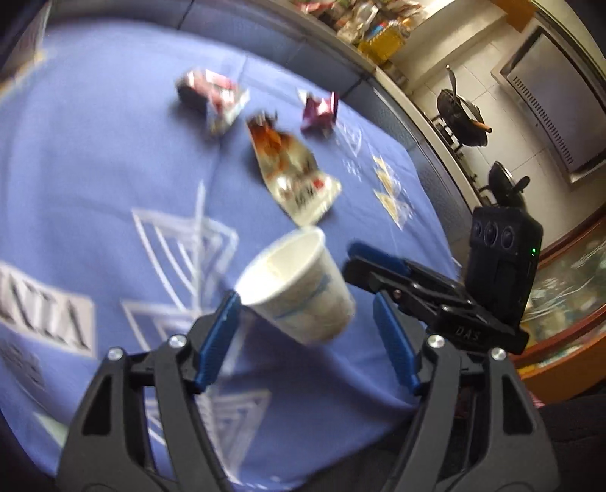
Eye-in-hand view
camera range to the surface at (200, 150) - 18.1 cm
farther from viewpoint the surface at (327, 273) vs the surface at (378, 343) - the surface at (378, 343)
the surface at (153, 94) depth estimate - 16.9 cm
